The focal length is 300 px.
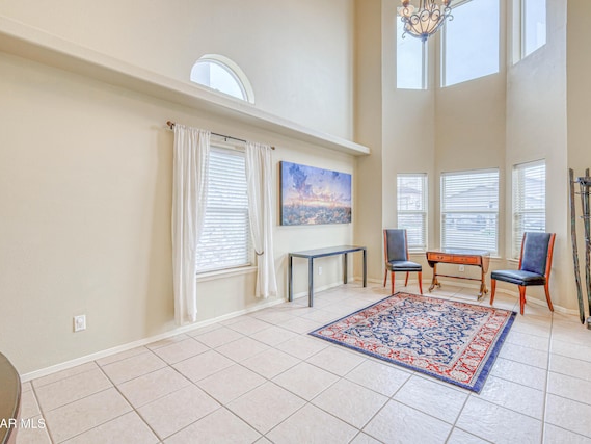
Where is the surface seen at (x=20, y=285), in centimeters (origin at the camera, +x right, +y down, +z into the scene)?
(-218, 50, 242)

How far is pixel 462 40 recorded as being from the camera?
17.9 feet

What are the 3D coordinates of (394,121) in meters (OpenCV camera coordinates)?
(1.89, -1.92, 5.57)

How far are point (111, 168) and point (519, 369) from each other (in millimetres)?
4023

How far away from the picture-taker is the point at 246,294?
396cm

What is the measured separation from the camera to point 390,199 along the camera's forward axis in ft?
18.3

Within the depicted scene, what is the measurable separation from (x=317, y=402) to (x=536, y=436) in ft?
4.28

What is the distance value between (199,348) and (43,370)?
3.99 feet

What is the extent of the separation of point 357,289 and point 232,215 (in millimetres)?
2613

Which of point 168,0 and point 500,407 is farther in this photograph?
point 168,0

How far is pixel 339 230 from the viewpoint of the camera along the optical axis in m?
5.49

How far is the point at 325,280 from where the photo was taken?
5219mm

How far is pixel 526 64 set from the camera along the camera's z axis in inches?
176

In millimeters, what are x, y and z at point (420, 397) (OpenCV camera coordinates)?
(893, 1253, 2082)

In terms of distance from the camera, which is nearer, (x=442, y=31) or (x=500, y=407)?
(x=500, y=407)

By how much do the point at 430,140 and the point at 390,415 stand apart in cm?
513

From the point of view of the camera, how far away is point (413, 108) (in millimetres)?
5645

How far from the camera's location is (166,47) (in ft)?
10.4

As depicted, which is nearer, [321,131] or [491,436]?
[491,436]

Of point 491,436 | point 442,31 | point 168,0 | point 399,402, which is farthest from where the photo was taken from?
point 442,31

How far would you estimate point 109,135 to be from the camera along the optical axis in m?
2.83

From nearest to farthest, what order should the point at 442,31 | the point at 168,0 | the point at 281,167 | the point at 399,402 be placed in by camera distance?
1. the point at 399,402
2. the point at 168,0
3. the point at 281,167
4. the point at 442,31

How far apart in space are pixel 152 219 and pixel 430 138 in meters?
5.10
